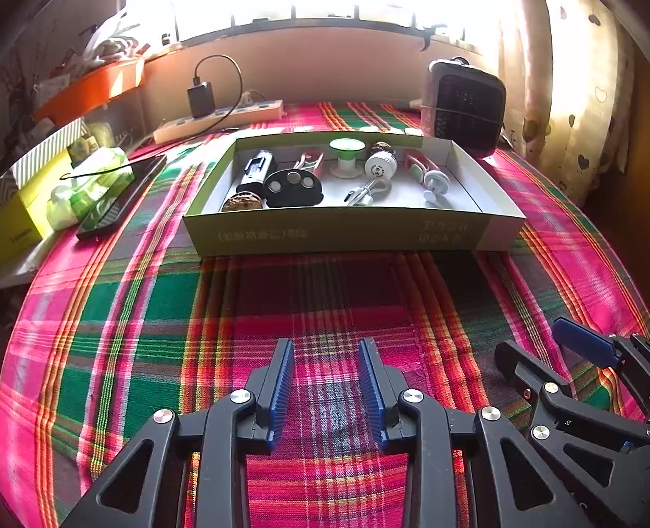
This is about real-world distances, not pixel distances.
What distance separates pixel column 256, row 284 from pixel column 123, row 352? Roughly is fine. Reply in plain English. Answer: Best guess: 4 in.
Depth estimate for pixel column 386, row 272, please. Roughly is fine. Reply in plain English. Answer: 6 in or so.
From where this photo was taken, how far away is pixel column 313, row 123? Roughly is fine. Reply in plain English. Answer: Its depth is about 15 in.
